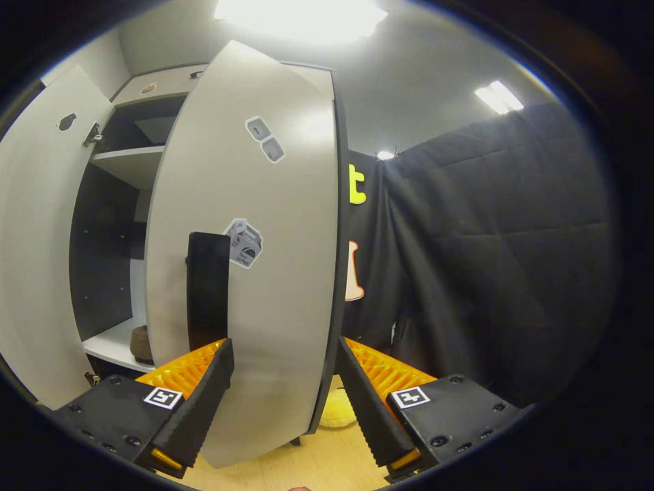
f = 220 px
> Could you check if the shoe at pixel x=142, y=343 is closer to the camera than 16 cm? Yes or no?
no
> Could you check if pixel x=328, y=214 is closer to the camera than 50 cm? Yes or no?
yes
> Could you check if pixel x=368, y=240 is closer to the camera than 150 cm? Yes or no?
yes
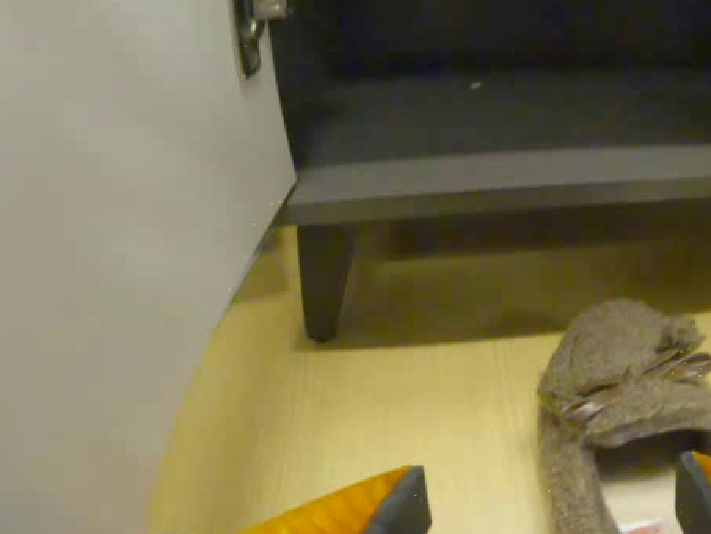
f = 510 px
> Could you check if the brown fuzzy slipper at pixel x=619, y=467 is closer to the camera than 10 cm? Yes or no?
no
> Could you check if pixel x=441, y=198 is closer to the camera than 40 cm? Yes or no?
yes
> Could you check if pixel x=437, y=148 is closer to the camera than 20 cm? Yes or no?
no
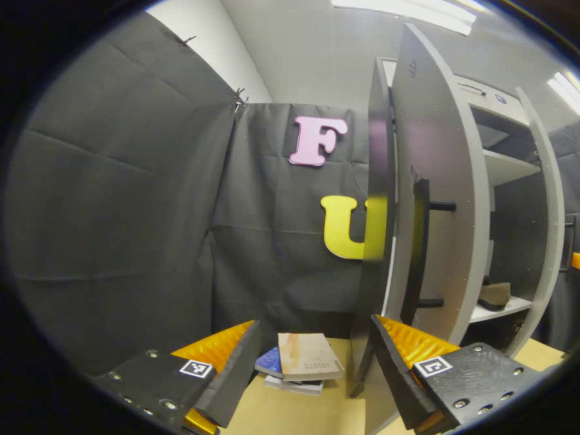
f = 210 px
> Could you check if pixel x=345, y=74 is closer to the camera than 100 cm? Yes or no?
no
> Could you check if pixel x=357, y=79 is closer to the camera than 400 cm? Yes or no?
yes
> Could you check if pixel x=267, y=316 is closer to the camera than 200 cm? Yes or no?
yes
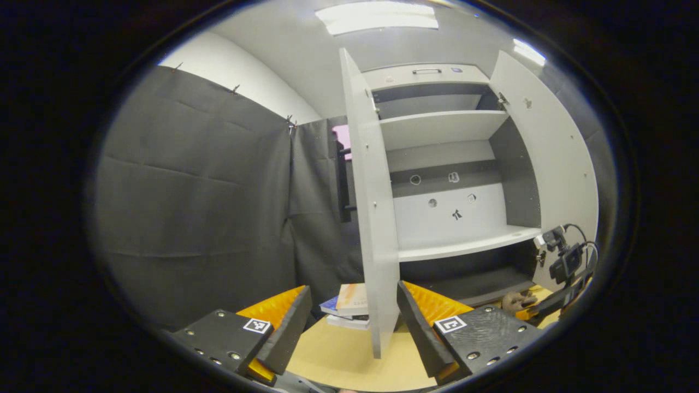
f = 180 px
> Could you check if the shoe cabinet at pixel x=464, y=164 is closer to the camera than 100 cm? Yes or no?
yes
> Could you check if pixel x=341, y=256 is closer to the camera than 300 cm? Yes or no?
yes
> Could you check if pixel x=420, y=106 is closer to the camera than 110 cm? Yes or no?
yes
